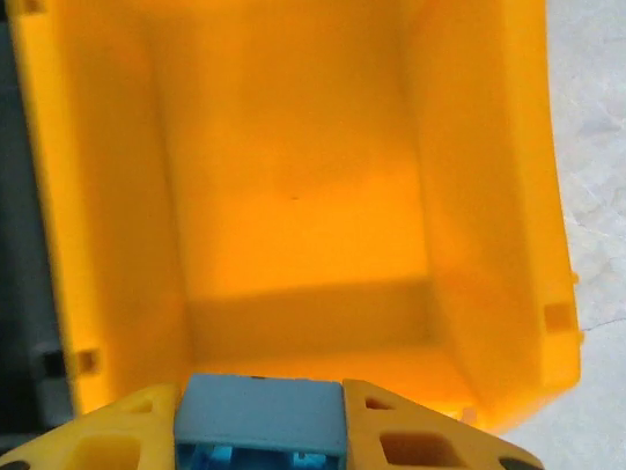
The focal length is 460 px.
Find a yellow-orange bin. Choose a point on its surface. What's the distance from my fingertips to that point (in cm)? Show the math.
Where the fingertips would meet: pixel (259, 411), depth ≈ 9.3 cm
Yellow-orange bin: pixel (295, 154), depth ≈ 17.7 cm
Ahead = object depth - fingertip depth = 17.7 - 9.3 = 8.4 cm
Right of the fingertips ≈ 1.5 cm
Down from the fingertips ≈ -6.8 cm
Straight-line distance = sqrt(ahead^2 + right^2 + down^2) = sqrt(8.4^2 + 1.5^2 + (-6.8)^2) = 10.9 cm
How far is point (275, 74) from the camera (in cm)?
17.4
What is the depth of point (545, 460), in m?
0.18
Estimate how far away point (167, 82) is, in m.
0.18
